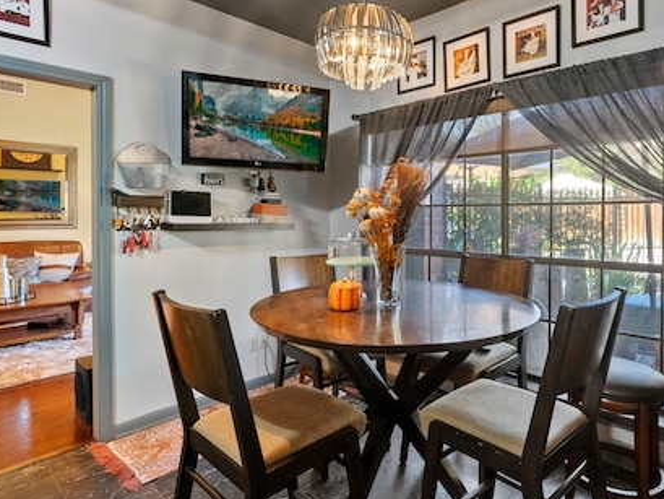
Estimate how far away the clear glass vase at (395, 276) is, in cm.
193.2
